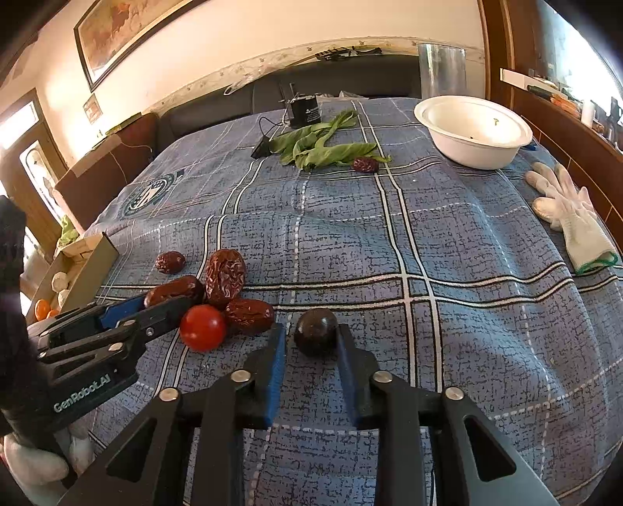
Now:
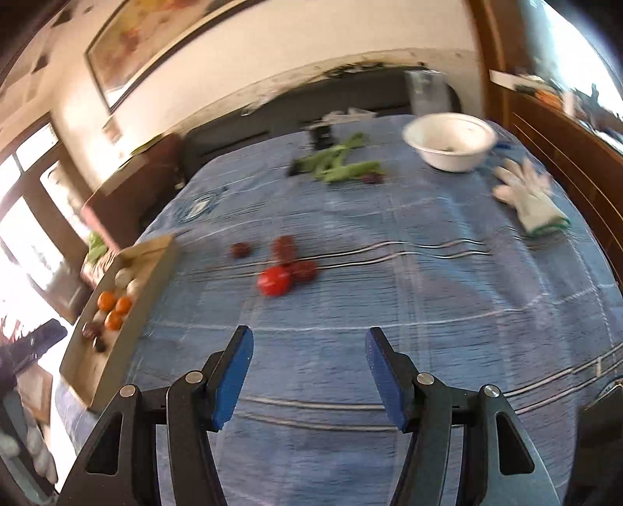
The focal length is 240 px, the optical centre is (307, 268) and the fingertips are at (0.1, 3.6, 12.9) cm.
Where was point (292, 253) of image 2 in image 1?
[235, 279]
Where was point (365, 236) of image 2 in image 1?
[353, 258]
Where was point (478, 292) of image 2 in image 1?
[529, 372]
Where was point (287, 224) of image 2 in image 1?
[239, 228]
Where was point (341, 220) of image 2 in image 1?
[319, 226]
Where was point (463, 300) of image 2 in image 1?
[510, 386]
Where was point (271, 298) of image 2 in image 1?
[197, 354]
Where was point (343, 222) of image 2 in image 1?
[321, 230]
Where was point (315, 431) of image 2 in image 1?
out of view
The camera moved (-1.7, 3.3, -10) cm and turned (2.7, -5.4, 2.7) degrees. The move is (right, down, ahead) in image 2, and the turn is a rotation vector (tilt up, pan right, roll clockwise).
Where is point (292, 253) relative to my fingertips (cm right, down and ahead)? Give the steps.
Match in image 1: (235, 279)
Lens distortion: small
Without the rotation = (235, 279) rotated by (-2.7, 5.4, -2.7) degrees = (260, 293)
Shift in y = 293 - 253 = 40 px
Pixels from centre = 293 - 268 = 25 px
Depth = (focal length * move down - pixels from centre * move ahead) / shift = (240 * 3.3 - 25 * (-10)) / 40 = (792 - (-250)) / 40 = 1042 / 40 = 26.1 cm
Right of the camera = (x - centre x) * depth / focal length = (292 - 307) * 26.1 / 240 = -1.6 cm
Down from the camera = (y - centre y) * depth / focal length = (253 - 268) * 26.1 / 240 = -1.6 cm
Offset = (right, down, depth) - fingertips = (-1.6, -1.6, 26.1) - (0.1, 3.6, 12.9) = (-1.7, -5.2, 13.2) cm
Is that point where the fingertips would close? no
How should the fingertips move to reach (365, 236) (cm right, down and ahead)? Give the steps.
Match in image 1: (353, 258)
Lens distortion: small
Without the rotation = (353, 258) rotated by (-2.7, 5.4, -2.7) degrees = (377, 266)
Shift in y = 266 - 236 = 30 px
Pixels from centre = 266 - 268 = -2 px
Depth = (focal length * move down - pixels from centre * move ahead) / shift = (240 * 3.3 - (-2) * (-10)) / 30 = (792 - 20) / 30 = 772 / 30 = 25.7 cm
Right of the camera ≈ 6.3 cm
Down from the camera ≈ -3.6 cm
Offset = (right, down, depth) - fingertips = (6.3, -3.6, 25.7) - (0.1, 3.6, 12.9) = (6.2, -7.2, 12.8) cm
Is that point where the fingertips would close? no
